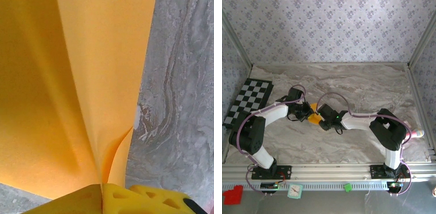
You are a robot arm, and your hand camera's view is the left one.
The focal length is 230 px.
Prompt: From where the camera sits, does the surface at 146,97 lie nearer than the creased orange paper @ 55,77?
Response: no

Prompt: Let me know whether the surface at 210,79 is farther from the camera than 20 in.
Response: no

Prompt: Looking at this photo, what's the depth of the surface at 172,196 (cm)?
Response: approximately 15.8 cm

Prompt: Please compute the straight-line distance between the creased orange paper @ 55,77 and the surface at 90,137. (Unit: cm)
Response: approximately 4.3 cm

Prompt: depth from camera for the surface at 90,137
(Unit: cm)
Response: approximately 12.4 cm

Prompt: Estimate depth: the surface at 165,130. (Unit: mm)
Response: approximately 194 mm

